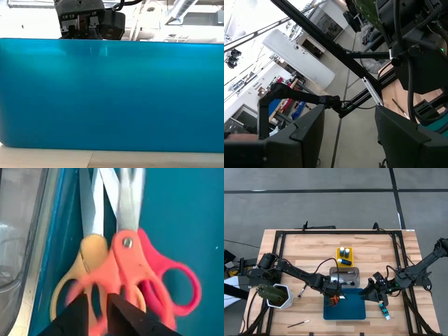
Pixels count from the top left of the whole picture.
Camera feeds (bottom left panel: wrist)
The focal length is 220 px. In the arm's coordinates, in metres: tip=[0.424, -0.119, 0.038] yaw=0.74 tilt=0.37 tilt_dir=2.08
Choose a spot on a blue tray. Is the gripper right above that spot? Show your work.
Blue tray: pixel (216, 209)
Where the gripper would land: (91, 297)
Offset right in the image ≈ 0.094 m
Offset up in the image ≈ 0.060 m
Image right, in the arm's axes = (cos(yaw), sin(yaw)) = (cos(0.74), sin(0.74)) = (0.738, 0.674)
Image up, in the arm's axes = (-sin(yaw), cos(yaw)) = (-0.674, 0.738)
Move = offset right × image right + offset up × image up = 0.094 × (0.738, 0.674) + 0.060 × (-0.674, 0.738) = (0.029, 0.108) m
New position = tip + move = (0.424, -0.119) + (0.029, 0.108) = (0.453, -0.011) m
Distance to move = √(0.029² + 0.108²) = 0.112 m
Lined up (within 0.02 m)? 0.112 ≥ 0.02, so no
